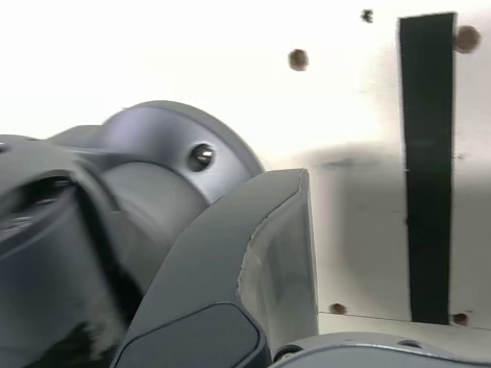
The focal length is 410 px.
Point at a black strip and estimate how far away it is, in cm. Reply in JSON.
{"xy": [425, 35], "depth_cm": 14.9}
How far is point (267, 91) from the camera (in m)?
0.177
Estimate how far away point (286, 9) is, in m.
0.158
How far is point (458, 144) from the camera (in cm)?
16.5
